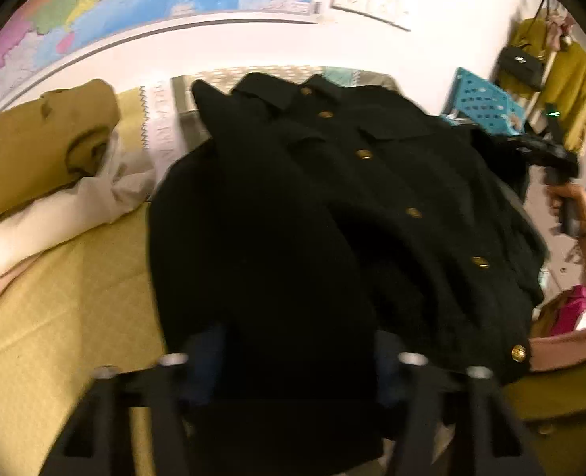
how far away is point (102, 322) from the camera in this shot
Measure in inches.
Around 5.2 inches.
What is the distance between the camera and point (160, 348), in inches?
Point (160, 348) sits about 5.1 inches away.
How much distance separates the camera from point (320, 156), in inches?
Around 8.8 inches.
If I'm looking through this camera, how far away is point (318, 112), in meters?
About 0.288 meters.
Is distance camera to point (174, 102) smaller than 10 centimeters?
No
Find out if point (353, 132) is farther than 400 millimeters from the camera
No
